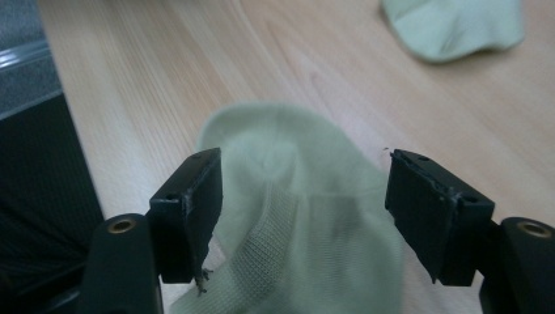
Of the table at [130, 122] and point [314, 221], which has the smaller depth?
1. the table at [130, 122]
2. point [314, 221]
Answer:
2
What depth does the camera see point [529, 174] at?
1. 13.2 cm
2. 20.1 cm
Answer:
1
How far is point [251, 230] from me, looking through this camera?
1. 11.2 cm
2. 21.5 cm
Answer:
1
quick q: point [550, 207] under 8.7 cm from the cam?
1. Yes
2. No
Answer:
2
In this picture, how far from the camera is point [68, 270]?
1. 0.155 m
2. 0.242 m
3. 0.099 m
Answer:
1
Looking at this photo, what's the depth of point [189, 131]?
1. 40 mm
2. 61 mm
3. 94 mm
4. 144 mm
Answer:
4
